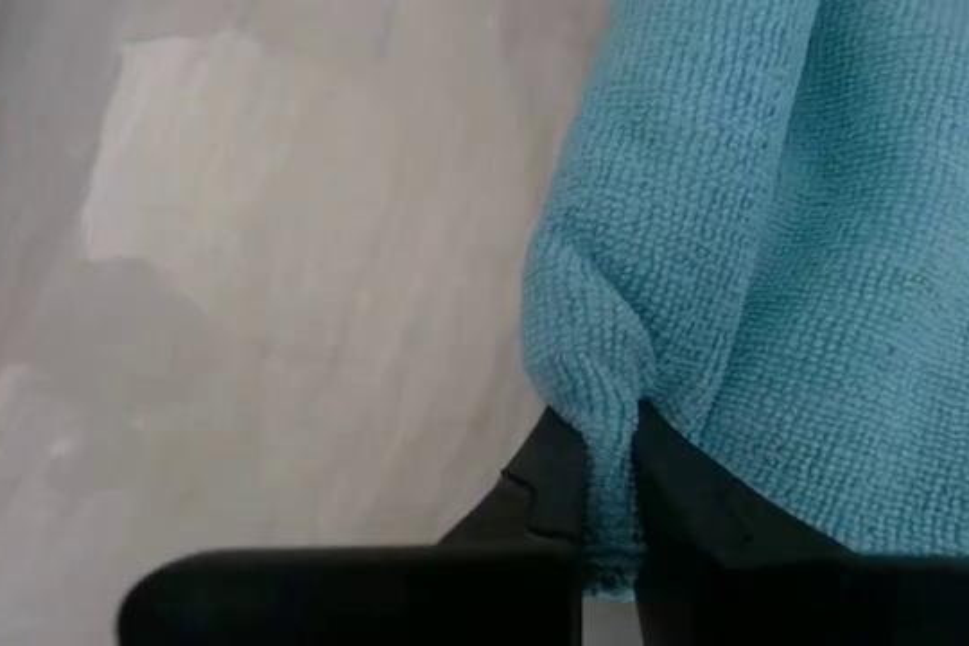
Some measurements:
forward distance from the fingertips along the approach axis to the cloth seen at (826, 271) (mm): 18
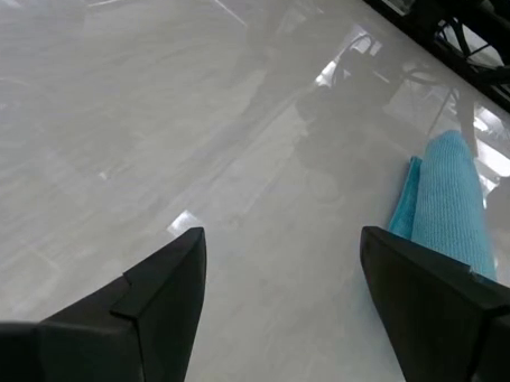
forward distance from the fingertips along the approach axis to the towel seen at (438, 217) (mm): 123
